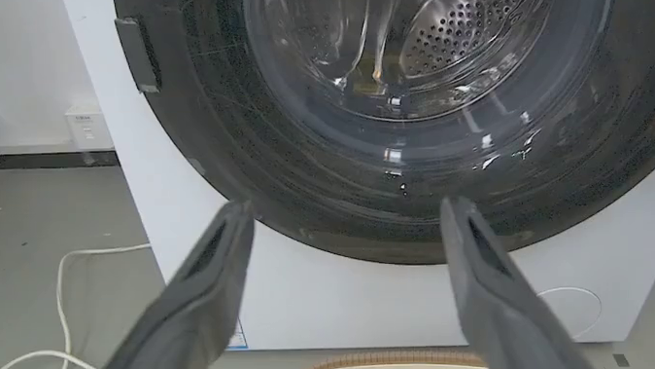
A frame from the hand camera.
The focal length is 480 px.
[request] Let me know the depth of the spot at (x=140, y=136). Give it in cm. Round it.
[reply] The depth is 47 centimeters.
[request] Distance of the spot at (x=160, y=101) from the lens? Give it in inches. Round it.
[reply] Approximately 17 inches.
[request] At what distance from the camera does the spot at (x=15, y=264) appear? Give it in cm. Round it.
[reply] It's roughly 92 centimeters from the lens.
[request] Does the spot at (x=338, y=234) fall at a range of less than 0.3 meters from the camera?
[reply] No.
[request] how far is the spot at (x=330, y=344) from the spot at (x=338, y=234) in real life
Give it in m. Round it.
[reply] Straight line: 0.24 meters.
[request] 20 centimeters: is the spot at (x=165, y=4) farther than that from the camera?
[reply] Yes.
